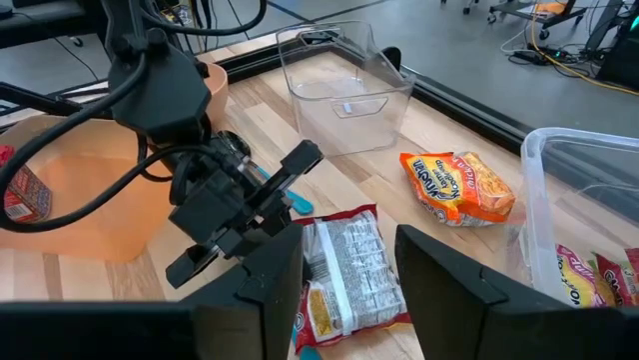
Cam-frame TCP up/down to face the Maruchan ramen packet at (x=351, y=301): down
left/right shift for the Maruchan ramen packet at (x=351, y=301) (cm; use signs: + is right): 1.8
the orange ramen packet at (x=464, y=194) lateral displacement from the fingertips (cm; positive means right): 15.2
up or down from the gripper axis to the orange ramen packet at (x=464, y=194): down
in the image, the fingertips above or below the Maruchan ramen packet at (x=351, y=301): above
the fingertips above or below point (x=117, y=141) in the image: below
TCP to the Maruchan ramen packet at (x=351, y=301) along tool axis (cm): 13.7
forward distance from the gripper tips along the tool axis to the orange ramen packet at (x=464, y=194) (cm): 23.9
